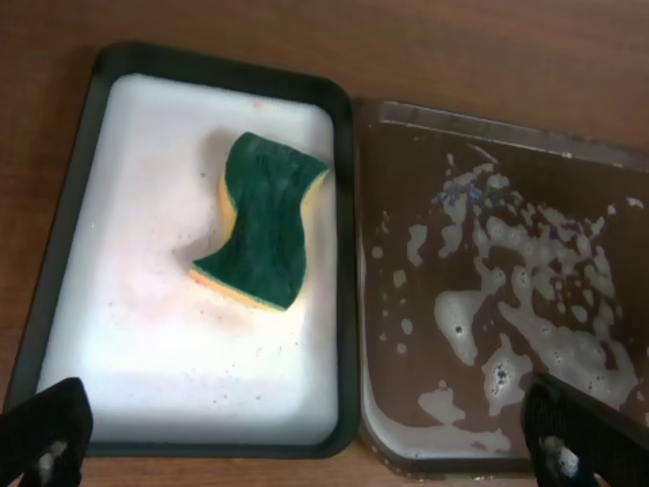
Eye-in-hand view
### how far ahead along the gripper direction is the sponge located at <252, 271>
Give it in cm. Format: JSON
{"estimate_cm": 17.1}

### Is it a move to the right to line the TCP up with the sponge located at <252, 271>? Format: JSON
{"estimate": false}

